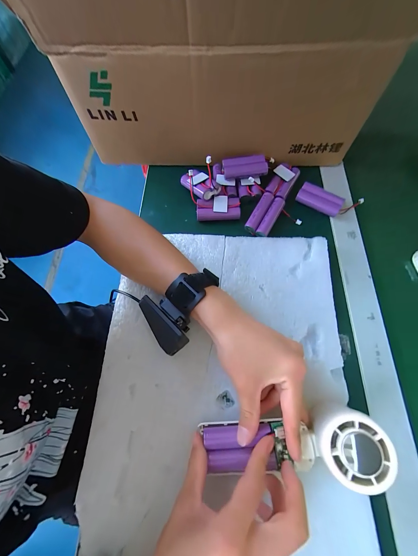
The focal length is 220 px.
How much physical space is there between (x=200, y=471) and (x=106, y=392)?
125 mm

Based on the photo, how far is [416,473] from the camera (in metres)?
0.235

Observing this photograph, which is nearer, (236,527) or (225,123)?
(236,527)

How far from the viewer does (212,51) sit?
230mm

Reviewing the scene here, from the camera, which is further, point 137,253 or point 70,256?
point 70,256

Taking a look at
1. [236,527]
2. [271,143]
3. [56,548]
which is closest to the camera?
[236,527]

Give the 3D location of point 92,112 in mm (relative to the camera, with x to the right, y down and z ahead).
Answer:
(-160, -229, 297)

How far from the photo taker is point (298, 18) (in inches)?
7.29

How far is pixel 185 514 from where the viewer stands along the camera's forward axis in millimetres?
176

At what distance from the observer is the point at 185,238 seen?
12.71 inches

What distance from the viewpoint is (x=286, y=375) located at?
19.9 centimetres

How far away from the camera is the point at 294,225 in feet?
1.145

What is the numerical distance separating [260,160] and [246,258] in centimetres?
15.4

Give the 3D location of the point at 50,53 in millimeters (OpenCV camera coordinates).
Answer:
(-176, -249, 238)

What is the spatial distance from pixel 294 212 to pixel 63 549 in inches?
53.84

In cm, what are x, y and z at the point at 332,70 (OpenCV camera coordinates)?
(15.4, -26.2, 28.0)

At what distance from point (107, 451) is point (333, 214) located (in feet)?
1.385

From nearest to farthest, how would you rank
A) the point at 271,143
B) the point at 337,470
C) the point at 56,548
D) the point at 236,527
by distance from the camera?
the point at 236,527
the point at 337,470
the point at 271,143
the point at 56,548

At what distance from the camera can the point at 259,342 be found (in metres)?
0.210

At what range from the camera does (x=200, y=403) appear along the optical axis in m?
0.248

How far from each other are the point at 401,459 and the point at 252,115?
515mm

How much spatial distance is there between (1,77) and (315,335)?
2593 millimetres

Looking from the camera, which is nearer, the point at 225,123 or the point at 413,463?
the point at 413,463
